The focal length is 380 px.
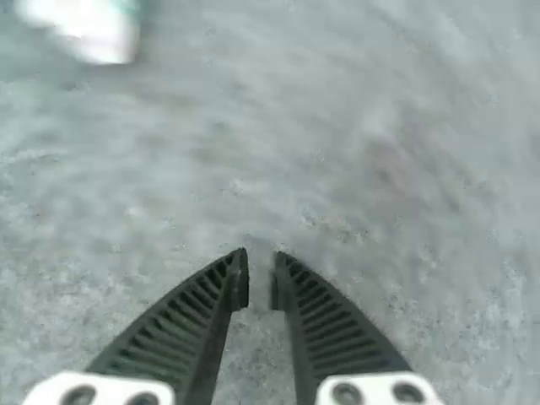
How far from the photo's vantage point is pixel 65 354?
0.13 m

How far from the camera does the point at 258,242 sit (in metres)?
0.14

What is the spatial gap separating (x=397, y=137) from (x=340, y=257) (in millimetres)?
55

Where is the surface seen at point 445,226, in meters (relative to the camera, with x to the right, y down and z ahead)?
(0.069, 0.010, 0.156)

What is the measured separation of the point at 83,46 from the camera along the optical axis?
0.453ft

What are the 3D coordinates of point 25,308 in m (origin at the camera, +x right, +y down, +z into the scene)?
(-0.085, 0.036, 0.129)

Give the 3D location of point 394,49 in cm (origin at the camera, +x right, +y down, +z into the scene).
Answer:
(4.9, -6.4, 16.0)

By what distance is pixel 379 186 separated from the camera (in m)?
0.15

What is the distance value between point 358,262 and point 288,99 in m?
0.07

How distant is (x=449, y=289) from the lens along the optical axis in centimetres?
15.3

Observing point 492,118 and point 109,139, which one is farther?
point 492,118

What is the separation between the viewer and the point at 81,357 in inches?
5.10

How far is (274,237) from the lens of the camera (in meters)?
0.14

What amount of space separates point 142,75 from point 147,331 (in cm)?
9.5

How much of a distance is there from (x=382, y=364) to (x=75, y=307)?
104 millimetres

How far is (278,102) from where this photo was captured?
15.0 centimetres

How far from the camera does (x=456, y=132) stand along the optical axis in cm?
16.1

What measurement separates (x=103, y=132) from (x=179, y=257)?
53 mm

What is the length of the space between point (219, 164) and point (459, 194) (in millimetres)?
99

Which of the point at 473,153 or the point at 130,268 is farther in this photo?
the point at 473,153
